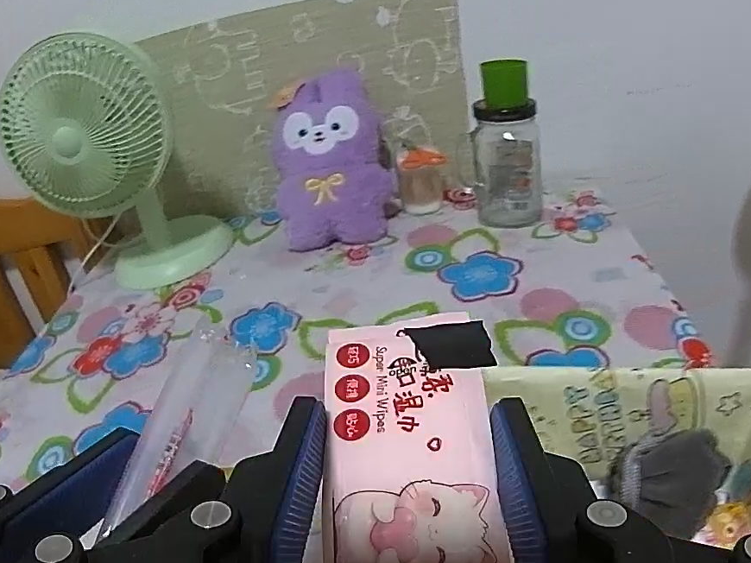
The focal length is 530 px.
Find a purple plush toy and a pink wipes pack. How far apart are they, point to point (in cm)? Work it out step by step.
Purple plush toy: pixel (336, 192), depth ≈ 59.9 cm
Pink wipes pack: pixel (418, 558), depth ≈ 10.0 cm
Difference across the image ≈ 17.8 cm
Depth difference = 59.9 - 10.0 = 49.9 cm
Straight-line distance = √(difference across the image² + depth difference²) = √(17.8² + 49.9²) = 53.0 cm
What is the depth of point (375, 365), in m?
0.14
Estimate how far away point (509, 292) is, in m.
0.50
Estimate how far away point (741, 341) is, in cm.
88.3
